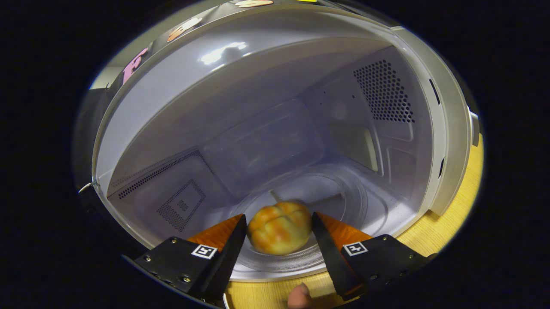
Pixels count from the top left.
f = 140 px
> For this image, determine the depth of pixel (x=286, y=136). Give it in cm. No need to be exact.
roughly 26cm
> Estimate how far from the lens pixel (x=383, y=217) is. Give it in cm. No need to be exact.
roughly 11cm
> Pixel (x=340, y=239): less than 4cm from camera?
no
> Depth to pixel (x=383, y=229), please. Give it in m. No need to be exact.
roughly 0.09m
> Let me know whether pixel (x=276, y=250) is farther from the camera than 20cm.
no
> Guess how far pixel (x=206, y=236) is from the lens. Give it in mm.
roughly 81mm
